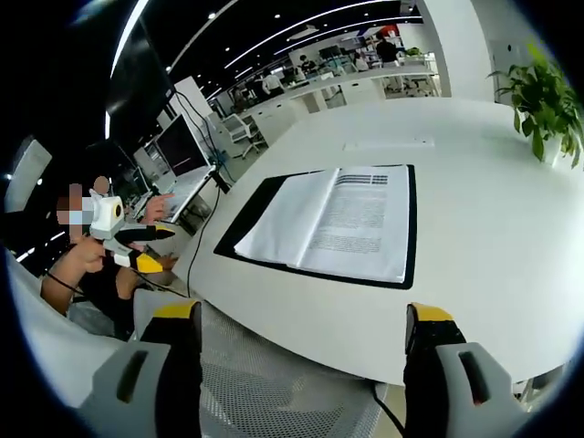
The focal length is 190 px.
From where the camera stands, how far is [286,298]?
1.044 feet

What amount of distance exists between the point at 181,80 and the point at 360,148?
4.976 metres

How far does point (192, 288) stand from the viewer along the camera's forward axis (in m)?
0.435

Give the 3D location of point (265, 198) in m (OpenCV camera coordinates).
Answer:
(-0.107, -0.076, 0.582)

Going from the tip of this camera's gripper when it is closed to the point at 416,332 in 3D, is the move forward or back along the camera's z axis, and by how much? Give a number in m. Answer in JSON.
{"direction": "back", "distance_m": 0.062}

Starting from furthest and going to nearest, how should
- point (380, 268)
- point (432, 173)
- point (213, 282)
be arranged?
point (213, 282)
point (432, 173)
point (380, 268)

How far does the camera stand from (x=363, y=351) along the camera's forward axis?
207 mm

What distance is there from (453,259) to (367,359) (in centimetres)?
19.9

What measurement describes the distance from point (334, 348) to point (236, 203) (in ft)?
1.827

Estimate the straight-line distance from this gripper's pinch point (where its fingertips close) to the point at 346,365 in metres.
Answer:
0.162

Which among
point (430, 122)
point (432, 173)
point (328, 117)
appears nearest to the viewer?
point (432, 173)

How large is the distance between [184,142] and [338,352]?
0.770 m

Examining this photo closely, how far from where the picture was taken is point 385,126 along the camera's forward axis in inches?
24.14

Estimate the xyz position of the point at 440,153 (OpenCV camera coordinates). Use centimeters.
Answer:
(38.0, -18.8, 39.6)

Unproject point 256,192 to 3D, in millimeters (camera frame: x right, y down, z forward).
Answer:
(-145, -105, 634)

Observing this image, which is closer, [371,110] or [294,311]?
[294,311]

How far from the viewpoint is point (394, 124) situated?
1.968ft

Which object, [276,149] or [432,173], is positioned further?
[276,149]

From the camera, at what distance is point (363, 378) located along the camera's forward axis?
0.193 m

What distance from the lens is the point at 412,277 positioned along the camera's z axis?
246 mm

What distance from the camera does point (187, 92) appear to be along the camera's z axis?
3.141 m

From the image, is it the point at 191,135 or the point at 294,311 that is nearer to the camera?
the point at 294,311

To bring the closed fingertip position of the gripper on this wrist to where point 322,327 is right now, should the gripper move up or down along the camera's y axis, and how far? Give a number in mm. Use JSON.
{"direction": "down", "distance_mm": 94}

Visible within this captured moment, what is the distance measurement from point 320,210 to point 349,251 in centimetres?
13.3

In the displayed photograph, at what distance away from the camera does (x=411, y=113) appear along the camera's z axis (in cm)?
62.1

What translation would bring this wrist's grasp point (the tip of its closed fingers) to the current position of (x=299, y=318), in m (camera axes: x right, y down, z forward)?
(-0.004, 0.090, 0.158)

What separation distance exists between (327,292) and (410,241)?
163 millimetres
